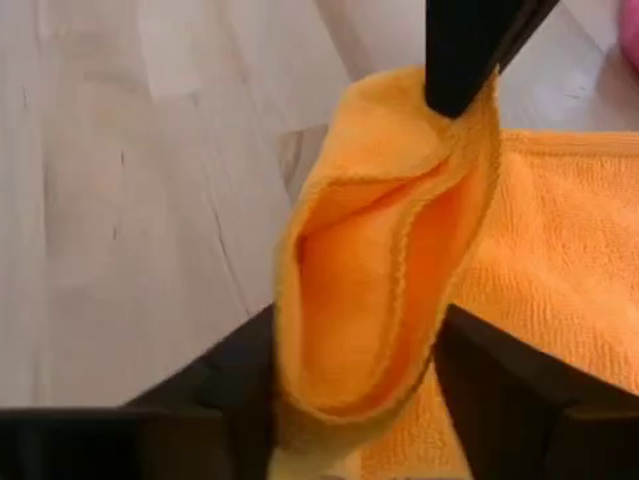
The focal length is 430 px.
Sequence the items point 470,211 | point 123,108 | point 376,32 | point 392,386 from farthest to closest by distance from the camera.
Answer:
point 376,32 → point 123,108 → point 470,211 → point 392,386

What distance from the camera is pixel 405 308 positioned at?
0.11m

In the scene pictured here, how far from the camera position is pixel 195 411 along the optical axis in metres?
0.05

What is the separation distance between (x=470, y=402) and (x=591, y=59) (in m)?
0.22

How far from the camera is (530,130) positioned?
197 mm

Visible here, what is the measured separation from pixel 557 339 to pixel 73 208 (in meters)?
0.18

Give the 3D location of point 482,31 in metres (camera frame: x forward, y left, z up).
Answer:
(0.115, -0.044, 0.056)

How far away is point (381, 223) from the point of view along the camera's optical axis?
0.12 meters

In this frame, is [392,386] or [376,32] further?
[376,32]

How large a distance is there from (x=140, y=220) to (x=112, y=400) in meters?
0.07

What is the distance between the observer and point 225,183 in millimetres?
176

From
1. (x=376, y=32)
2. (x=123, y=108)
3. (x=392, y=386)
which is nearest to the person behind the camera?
(x=392, y=386)

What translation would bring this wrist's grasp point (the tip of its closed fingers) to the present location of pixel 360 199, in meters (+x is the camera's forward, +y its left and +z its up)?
(0.012, 0.000, 0.031)

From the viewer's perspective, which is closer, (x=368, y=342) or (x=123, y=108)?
(x=368, y=342)

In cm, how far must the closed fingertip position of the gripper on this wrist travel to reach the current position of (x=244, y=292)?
6.0

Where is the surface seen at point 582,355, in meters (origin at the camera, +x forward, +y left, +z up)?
(0.140, -0.088, -0.038)

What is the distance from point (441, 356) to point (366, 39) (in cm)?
18.0

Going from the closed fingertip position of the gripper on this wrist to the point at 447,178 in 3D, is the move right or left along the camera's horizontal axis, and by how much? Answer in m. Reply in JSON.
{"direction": "right", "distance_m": 0.025}

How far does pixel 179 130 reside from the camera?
0.19m

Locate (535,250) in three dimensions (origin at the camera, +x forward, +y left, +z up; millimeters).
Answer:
(160, -82, -4)

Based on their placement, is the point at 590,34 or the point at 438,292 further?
the point at 590,34

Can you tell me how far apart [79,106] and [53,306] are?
0.10 m

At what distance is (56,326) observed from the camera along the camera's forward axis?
0.15 metres

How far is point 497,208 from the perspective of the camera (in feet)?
0.55

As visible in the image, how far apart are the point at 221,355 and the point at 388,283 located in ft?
0.17

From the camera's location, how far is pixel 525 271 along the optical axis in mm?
154

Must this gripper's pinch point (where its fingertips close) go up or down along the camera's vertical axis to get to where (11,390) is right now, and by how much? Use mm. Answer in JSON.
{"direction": "down", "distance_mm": 29}
